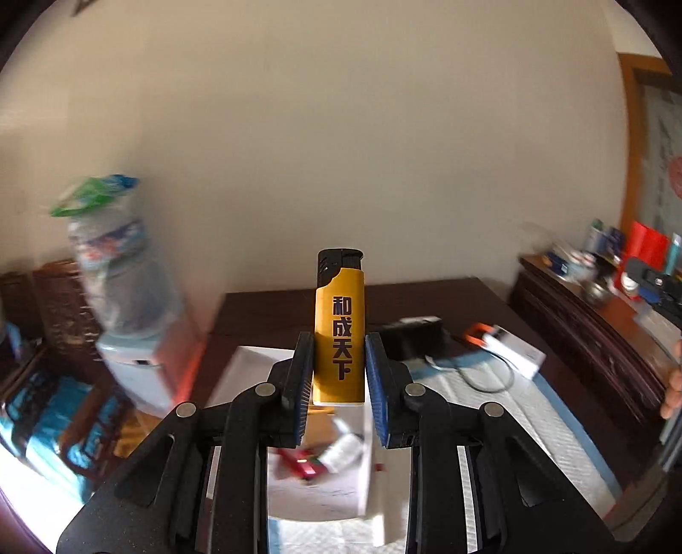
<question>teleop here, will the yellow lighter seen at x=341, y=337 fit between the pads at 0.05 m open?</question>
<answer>Yes</answer>
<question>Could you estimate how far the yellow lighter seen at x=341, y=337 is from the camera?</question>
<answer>4.6 in.</answer>
